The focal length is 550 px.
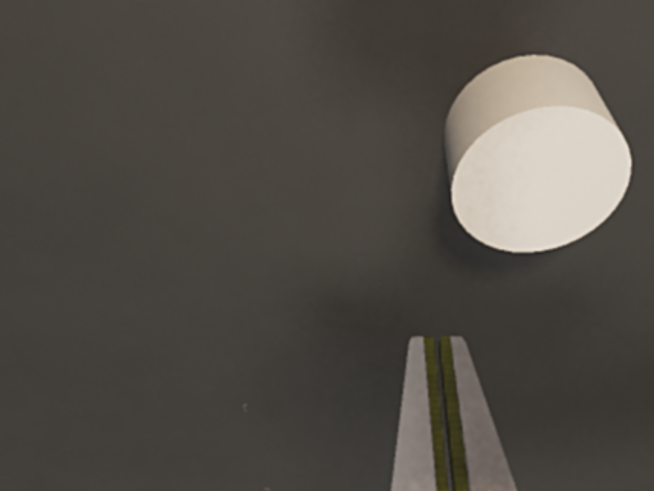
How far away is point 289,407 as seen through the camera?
325 millimetres

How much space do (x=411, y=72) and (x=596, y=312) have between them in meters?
0.15

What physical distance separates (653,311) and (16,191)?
28.3cm

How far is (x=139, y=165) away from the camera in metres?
0.22

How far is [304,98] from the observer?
19.5 cm

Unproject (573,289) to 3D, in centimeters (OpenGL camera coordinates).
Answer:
(11.3, -2.0, -24.4)

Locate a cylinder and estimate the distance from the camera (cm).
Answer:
[534,155], 16.3 cm

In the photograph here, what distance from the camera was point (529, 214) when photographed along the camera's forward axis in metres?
0.18

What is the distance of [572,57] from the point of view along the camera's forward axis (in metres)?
0.18

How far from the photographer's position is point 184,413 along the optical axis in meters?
0.34

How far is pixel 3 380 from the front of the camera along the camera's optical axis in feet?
1.07

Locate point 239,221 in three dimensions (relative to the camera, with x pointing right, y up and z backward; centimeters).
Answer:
(-3.6, 1.0, -23.4)

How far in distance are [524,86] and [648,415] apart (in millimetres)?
241

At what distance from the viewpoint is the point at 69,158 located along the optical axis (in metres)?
0.22
